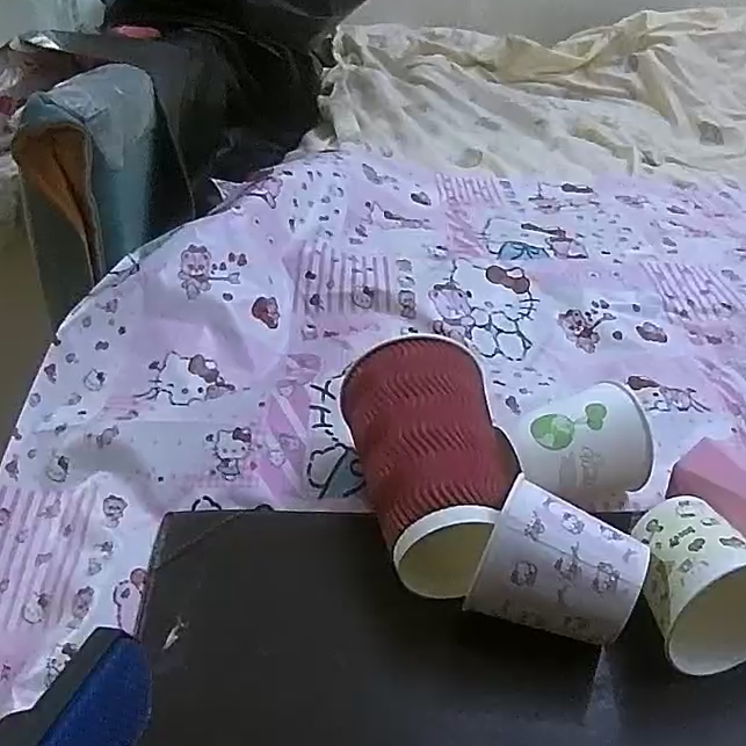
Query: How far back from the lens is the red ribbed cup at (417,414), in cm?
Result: approximately 36.3 cm
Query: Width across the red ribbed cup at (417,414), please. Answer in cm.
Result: approximately 7.2 cm
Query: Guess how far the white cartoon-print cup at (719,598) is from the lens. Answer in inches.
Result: approximately 11.8 in
